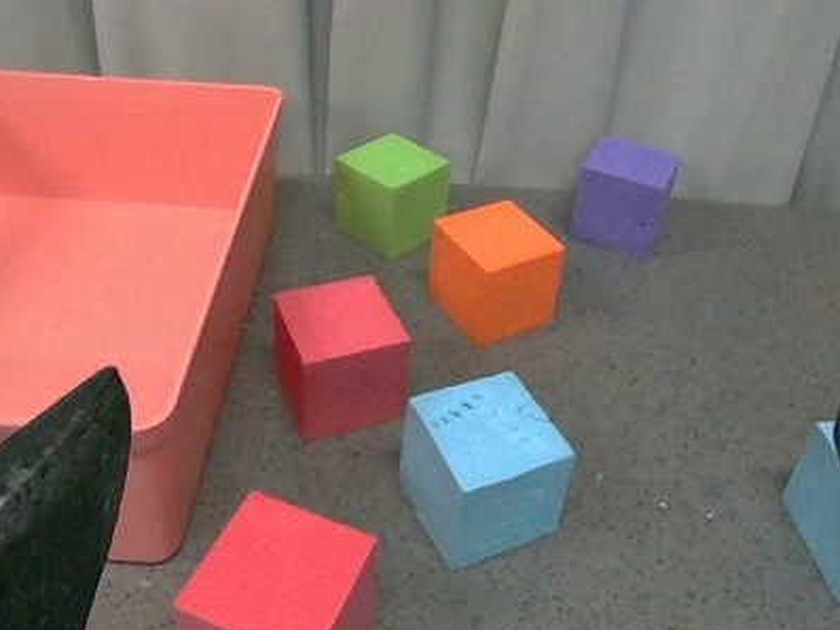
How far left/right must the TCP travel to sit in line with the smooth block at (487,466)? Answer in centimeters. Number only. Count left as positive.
-3.0
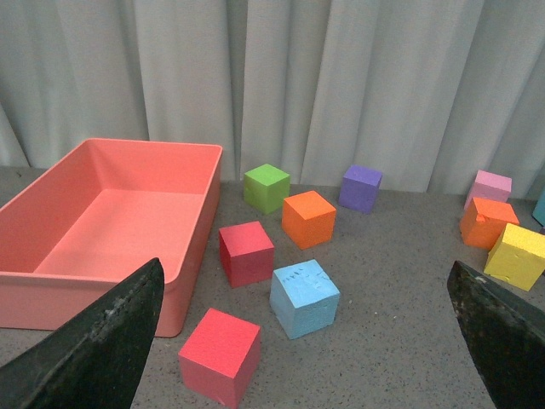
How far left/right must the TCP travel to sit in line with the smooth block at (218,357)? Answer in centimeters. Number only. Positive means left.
+6.0
